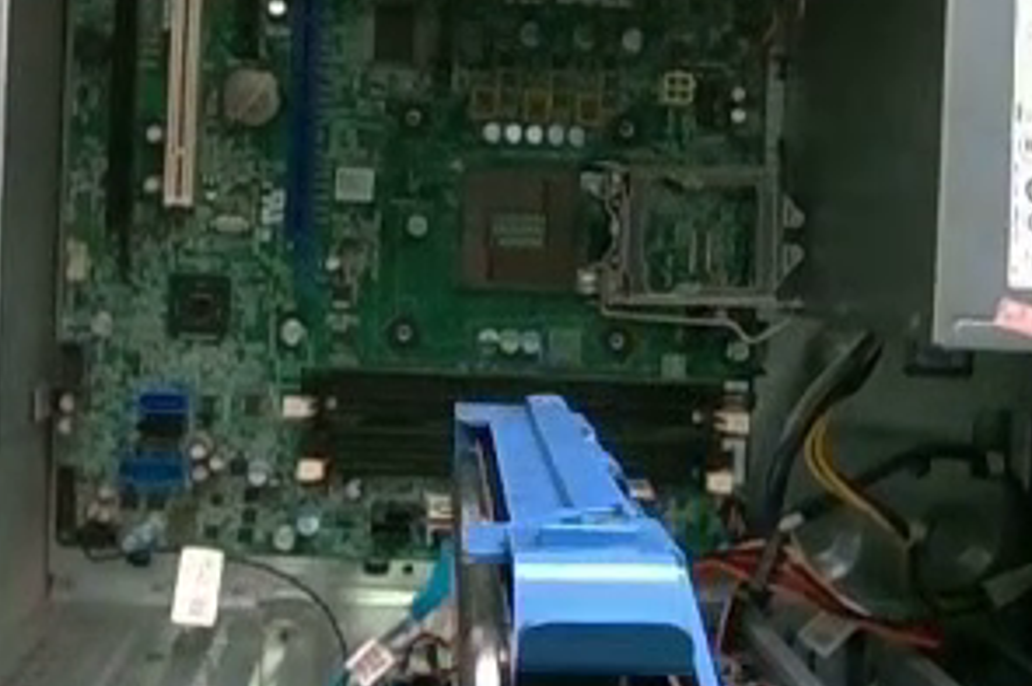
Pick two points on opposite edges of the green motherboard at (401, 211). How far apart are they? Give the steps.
Physical size: about 24.9 cm
Edge pixels: (63, 199), (787, 225)
Size in the image = sqrt((787 - 63)^2 + (225 - 199)^2) = 724 px
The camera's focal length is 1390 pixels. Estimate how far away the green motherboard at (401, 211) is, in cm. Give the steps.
Depth = focal length * physical size / size in the image = 1390 * 24.9 / 724 = 47.8 cm
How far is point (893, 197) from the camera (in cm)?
38.2
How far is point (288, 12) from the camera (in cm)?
48.2
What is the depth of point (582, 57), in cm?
48.7
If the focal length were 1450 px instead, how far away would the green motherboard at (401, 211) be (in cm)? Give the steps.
Depth = focal length * physical size / size in the image = 1450 * 24.9 / 724 = 49.9 cm
